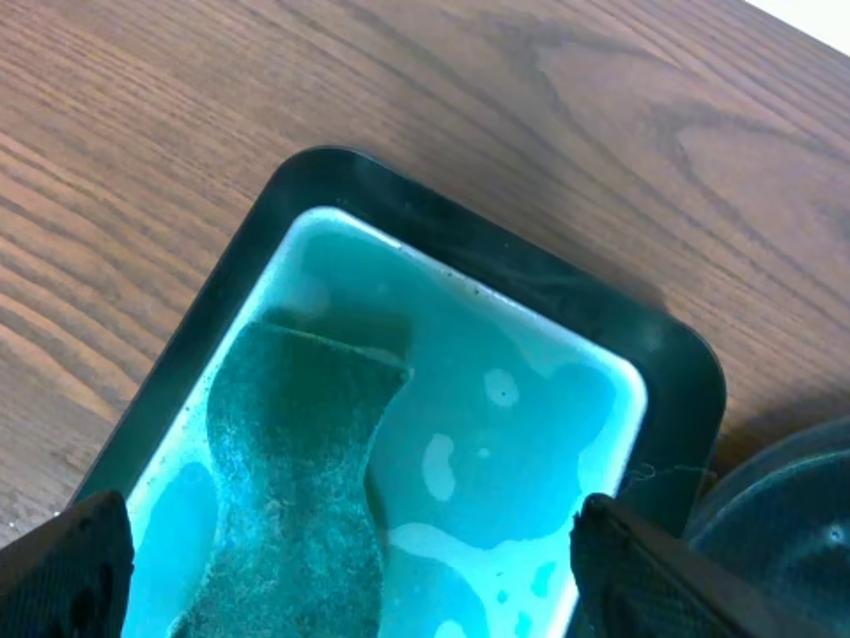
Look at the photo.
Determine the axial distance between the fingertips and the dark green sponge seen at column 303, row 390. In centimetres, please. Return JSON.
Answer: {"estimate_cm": 10.0}
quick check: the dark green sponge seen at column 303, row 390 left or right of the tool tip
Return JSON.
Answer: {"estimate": "left"}
